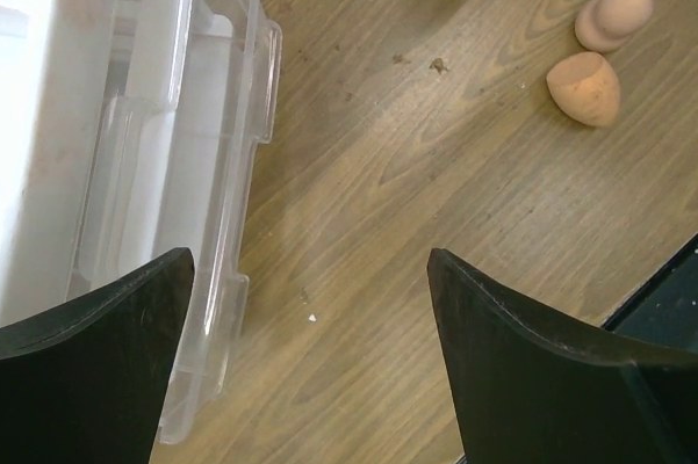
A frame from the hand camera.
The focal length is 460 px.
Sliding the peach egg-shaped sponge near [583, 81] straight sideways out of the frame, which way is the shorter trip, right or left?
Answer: right
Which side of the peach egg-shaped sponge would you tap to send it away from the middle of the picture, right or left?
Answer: left
